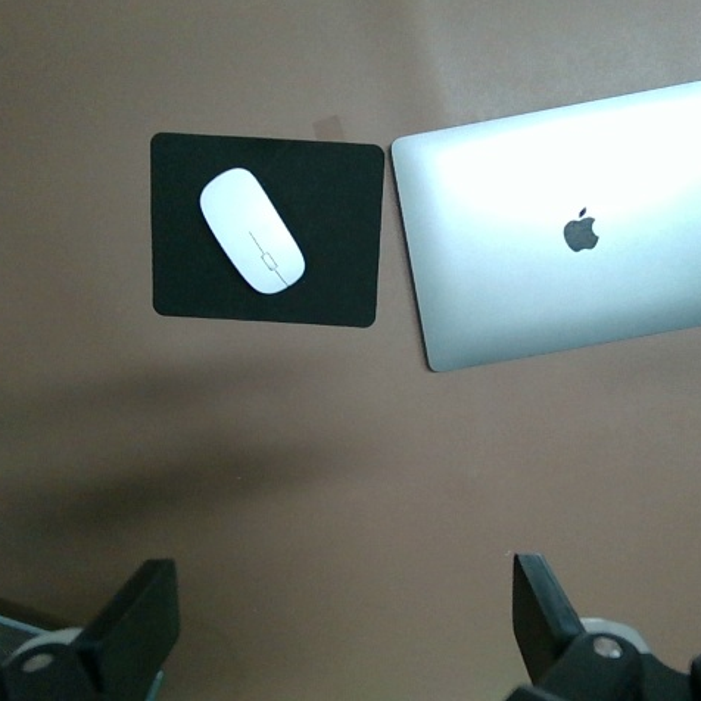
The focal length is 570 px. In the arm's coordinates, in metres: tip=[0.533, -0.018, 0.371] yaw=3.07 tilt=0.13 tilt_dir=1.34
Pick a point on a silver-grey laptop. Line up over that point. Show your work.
Silver-grey laptop: pixel (578, 226)
Going straight down, the gripper lands at: (381, 336)
Error right in the image ≈ 0.176 m
Error up in the image ≈ 0.097 m
Image right, in the arm's axes = (cos(yaw), sin(yaw)) = (cos(3.07), sin(3.07)) = (-0.997, 0.072)
Image up, in the arm's axes = (-sin(yaw), cos(yaw)) = (-0.072, -0.997)
Move = error right · image right + error up · image up = 0.176 · (-0.997, 0.072) + 0.097 · (-0.072, -0.997) = (-0.182, -0.084) m
New position = tip + move = (0.533, -0.018) + (-0.182, -0.084) = (0.351, -0.102) m
Length of the move = √((-0.182)² + (-0.084)²) = 0.200 m
Already lined up (within 0.02 m)? 0.200 ≥ 0.02, so no
